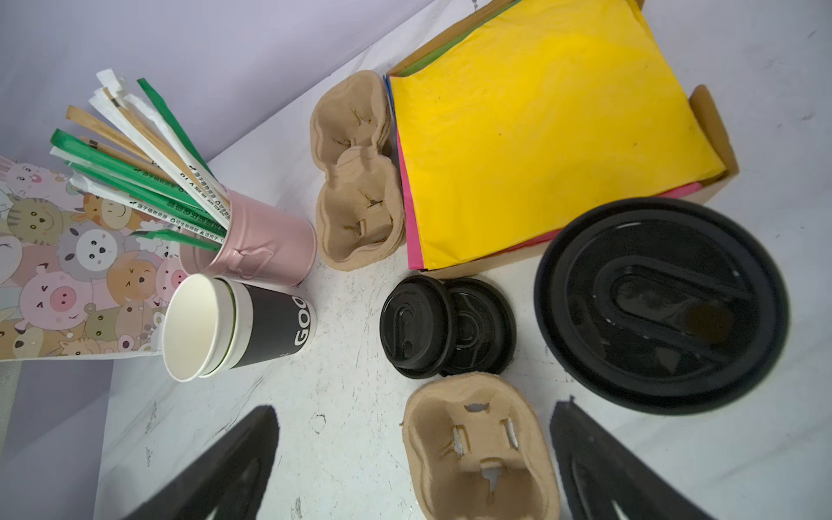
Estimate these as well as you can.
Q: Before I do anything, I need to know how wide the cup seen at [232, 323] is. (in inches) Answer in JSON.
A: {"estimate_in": 3.1}
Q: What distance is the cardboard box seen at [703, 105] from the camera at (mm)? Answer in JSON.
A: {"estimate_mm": 182}
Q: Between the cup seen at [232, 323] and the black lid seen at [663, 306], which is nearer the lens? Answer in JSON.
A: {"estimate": "black lid"}
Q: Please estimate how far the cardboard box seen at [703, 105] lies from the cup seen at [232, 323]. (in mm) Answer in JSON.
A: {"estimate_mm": 380}
